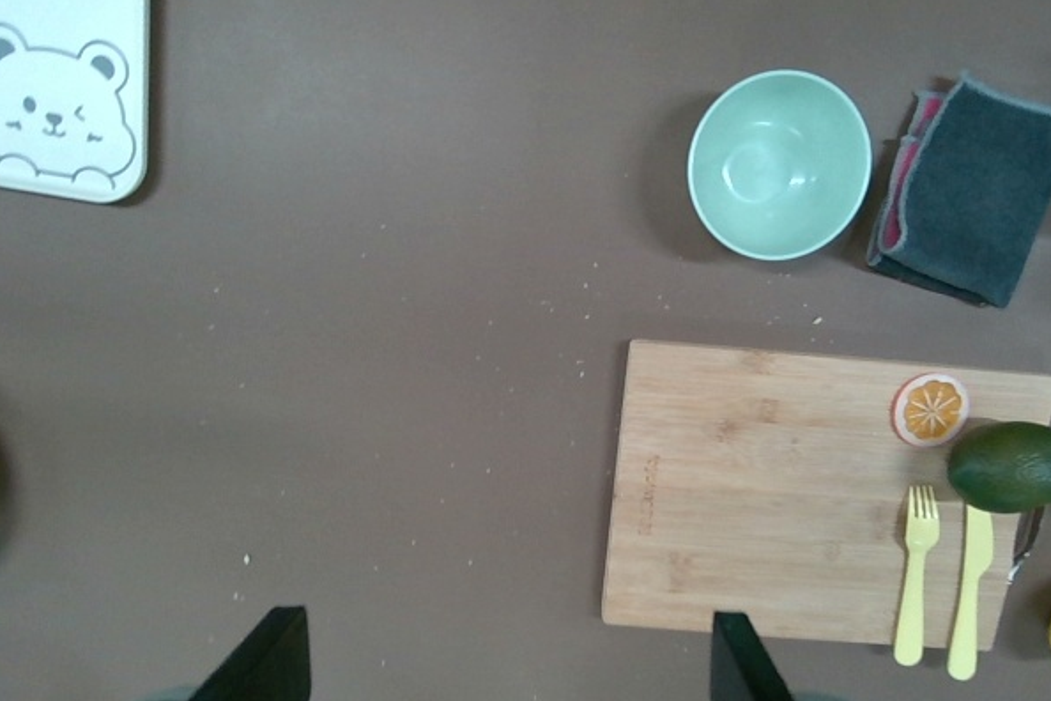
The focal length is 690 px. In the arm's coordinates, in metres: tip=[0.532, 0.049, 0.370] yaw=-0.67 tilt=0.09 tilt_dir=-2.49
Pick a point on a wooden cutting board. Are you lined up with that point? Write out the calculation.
Wooden cutting board: at (767, 471)
Going straight down, the gripper lands at: (552, 359)
Gap right in the image ~ 0.166 m
Gap up in the image ~ -0.088 m
Image right, in the arm's axes = (cos(yaw), sin(yaw)) = (cos(-0.67), sin(-0.67)) = (0.784, -0.621)
Image up, in the arm's axes = (-sin(yaw), cos(yaw)) = (0.621, 0.784)
Move = gap right * image right + gap up * image up = 0.166 * (0.784, -0.621) + (-0.088) * (0.621, 0.784) = (0.075, -0.172) m
Target = tip + move = (0.532, 0.049) + (0.075, -0.172) = (0.607, -0.123) m
Distance to move = sqrt(0.075**2 + (-0.172)**2) = 0.188 m
Lined up (within 0.02 m)? 0.188 >= 0.02, so no
